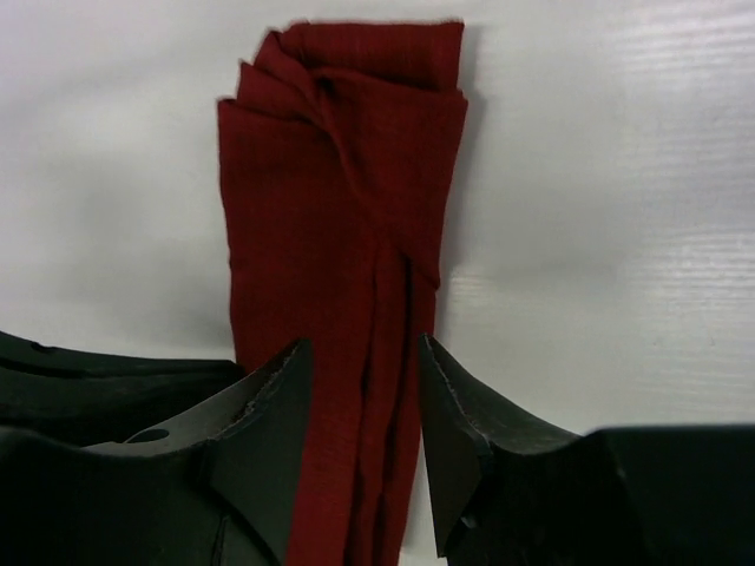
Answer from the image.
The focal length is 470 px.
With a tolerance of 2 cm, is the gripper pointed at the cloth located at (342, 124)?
No
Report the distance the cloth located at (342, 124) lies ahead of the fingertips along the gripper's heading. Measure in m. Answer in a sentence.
To be level with the cloth located at (342, 124), the gripper must still advance 0.070 m.
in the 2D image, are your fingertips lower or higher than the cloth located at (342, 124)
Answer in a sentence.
The fingertips are lower in the 2D image.
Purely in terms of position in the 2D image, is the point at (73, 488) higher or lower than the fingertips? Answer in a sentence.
The point at (73, 488) is lower in the 2D image.
